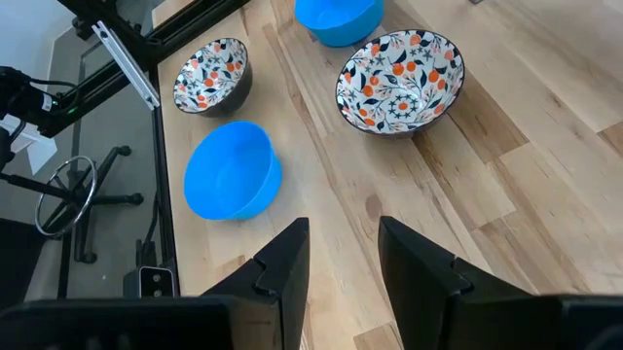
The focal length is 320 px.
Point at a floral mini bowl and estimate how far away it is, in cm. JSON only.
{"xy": [403, 73], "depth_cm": 34.4}
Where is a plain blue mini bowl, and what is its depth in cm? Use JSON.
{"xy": [232, 178], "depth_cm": 40.5}
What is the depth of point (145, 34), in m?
0.64
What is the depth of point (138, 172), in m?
1.93
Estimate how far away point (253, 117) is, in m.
0.44
